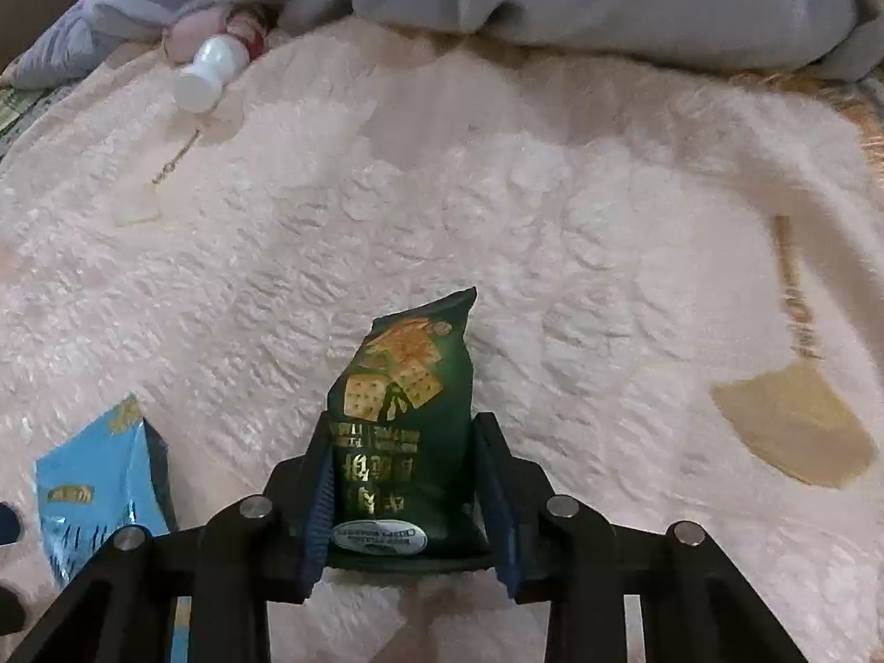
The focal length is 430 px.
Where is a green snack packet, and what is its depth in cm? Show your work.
Location: (400, 405)
Edge pixels: (331, 433), (471, 428)
Apparent size = √((471 − 331)² + (433 − 428)²) = 140 px
Physical size ≈ 3.6 cm
Distance = focal length × physical size ÷ apparent size = 430 × 3.6 ÷ 140 = 11.1 cm
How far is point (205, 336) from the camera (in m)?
0.18
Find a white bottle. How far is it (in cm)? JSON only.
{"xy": [218, 62], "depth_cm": 27.5}
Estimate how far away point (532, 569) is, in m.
0.06
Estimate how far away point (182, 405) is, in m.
0.17
